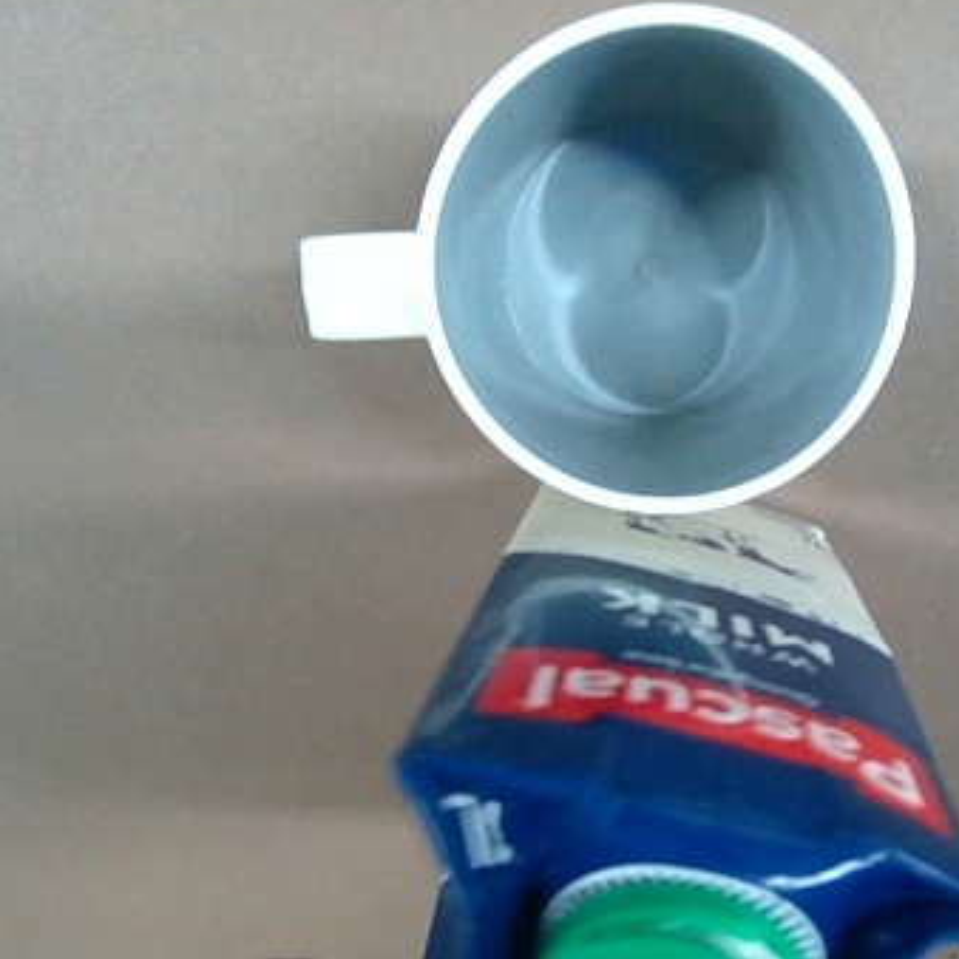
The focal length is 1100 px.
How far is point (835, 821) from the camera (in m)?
0.12
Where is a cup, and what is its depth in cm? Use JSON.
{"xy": [651, 273], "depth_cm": 26.9}
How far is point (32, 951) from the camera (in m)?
0.33
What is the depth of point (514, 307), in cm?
26.4
